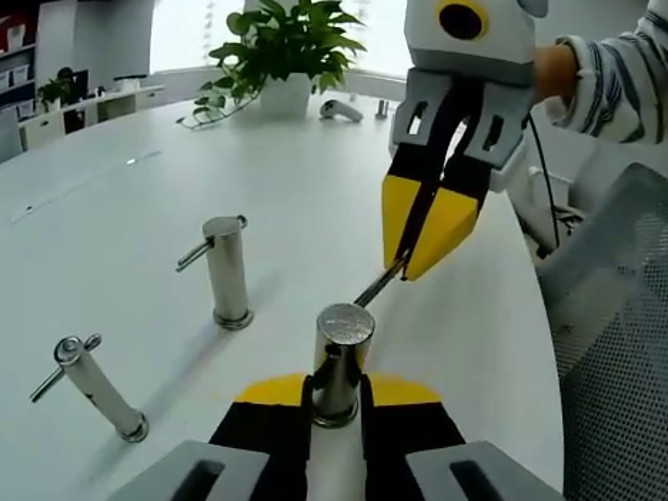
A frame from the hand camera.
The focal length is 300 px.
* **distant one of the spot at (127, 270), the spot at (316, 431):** the spot at (127, 270)
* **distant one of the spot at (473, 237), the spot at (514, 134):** the spot at (473, 237)
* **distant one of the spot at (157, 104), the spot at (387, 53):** the spot at (157, 104)
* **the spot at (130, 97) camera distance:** 218.4cm
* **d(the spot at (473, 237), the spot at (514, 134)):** 18.6cm
